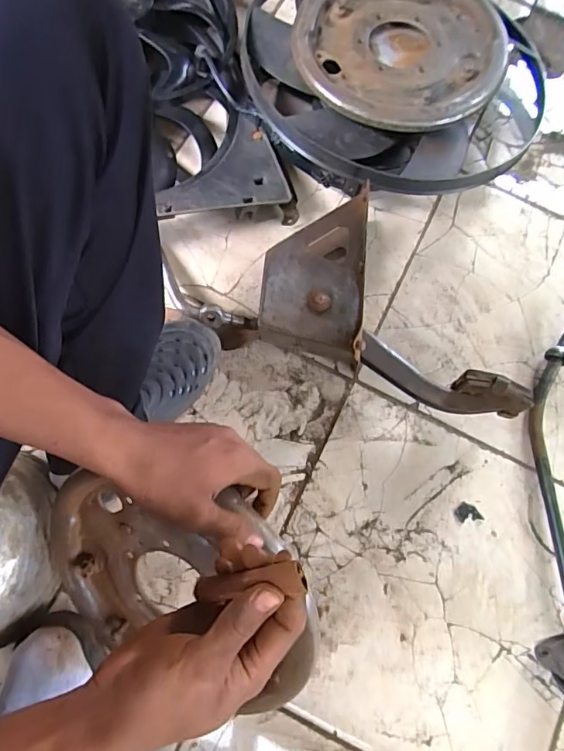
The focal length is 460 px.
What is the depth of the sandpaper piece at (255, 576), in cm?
29.7
